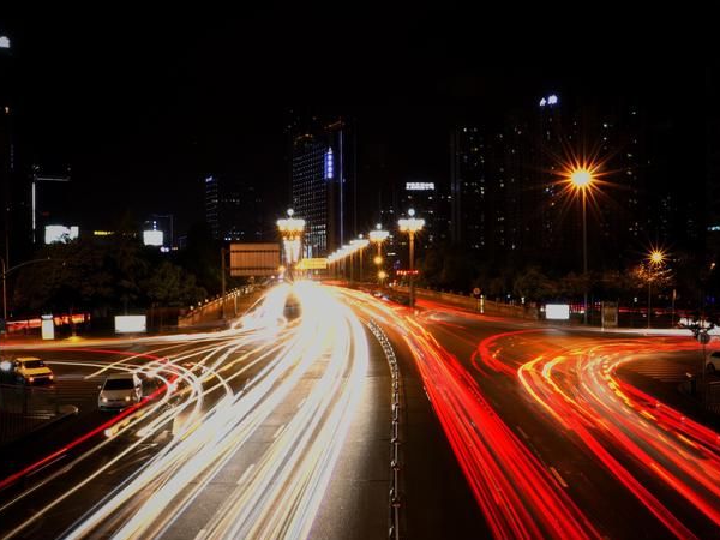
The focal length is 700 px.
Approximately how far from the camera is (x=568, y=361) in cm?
3474

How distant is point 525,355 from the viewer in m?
37.2

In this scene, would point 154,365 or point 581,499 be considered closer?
point 581,499

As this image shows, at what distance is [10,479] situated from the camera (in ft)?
54.2

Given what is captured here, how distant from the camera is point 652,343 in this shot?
44001 mm

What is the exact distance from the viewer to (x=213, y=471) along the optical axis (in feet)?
53.7

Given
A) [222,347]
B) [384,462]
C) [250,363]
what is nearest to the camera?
[384,462]

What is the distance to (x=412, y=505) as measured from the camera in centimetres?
1356

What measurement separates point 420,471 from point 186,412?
1088cm

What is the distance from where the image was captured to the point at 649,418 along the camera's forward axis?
21.8 m

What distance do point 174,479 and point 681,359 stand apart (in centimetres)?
2932

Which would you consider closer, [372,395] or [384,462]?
[384,462]

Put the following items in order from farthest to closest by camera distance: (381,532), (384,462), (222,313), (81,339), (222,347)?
(222,313) > (81,339) > (222,347) > (384,462) > (381,532)

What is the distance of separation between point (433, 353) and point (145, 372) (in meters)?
15.1

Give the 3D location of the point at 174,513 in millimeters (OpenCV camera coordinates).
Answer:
(-3532, 4635, 13424)

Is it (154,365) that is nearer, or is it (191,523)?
(191,523)

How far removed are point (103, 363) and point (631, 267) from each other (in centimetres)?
5573

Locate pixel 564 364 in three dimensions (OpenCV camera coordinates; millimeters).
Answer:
(10001, 4608, 33908)

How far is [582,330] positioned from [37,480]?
1689 inches

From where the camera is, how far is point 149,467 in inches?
668

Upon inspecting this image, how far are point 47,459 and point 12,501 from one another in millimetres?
3742

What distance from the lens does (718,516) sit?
12823mm

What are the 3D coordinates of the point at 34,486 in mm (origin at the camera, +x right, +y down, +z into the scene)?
(-7289, 4851, 15842)
